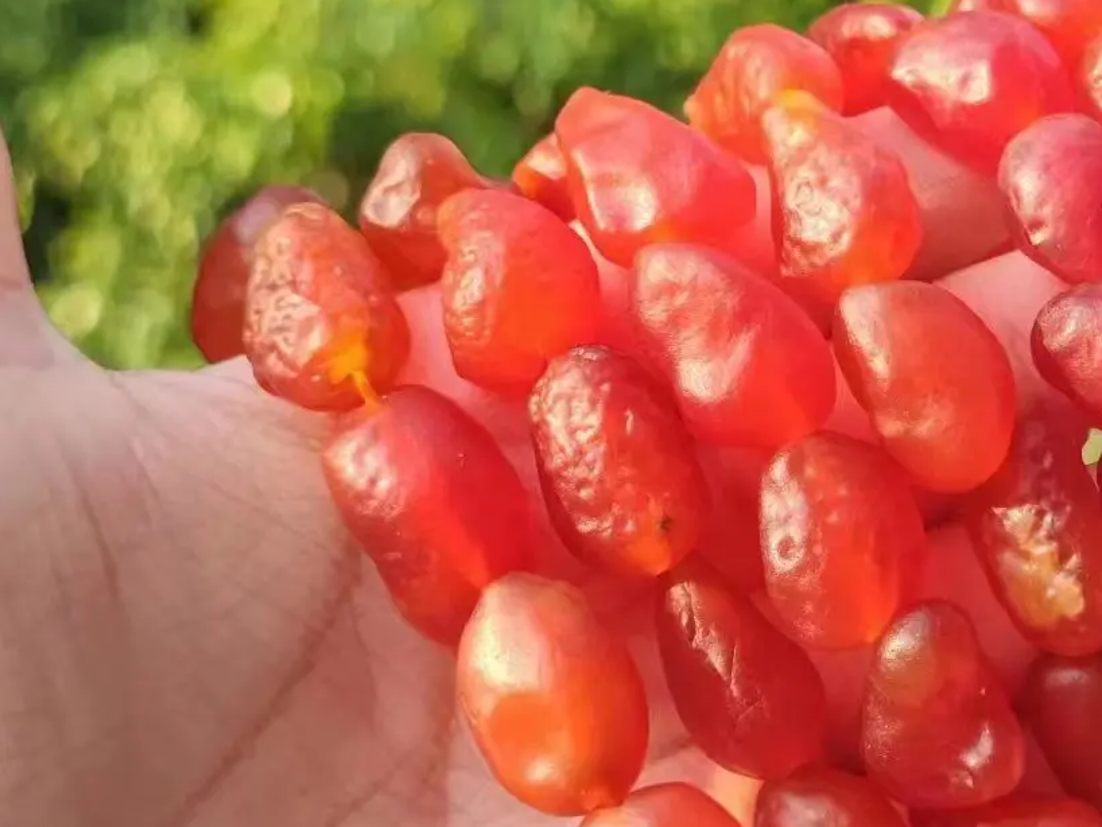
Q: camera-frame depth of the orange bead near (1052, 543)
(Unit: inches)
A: 9.5 inches, roughly.
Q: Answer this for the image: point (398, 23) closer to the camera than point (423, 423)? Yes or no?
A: no
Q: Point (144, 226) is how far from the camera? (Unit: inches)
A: Approximately 12.4 inches.
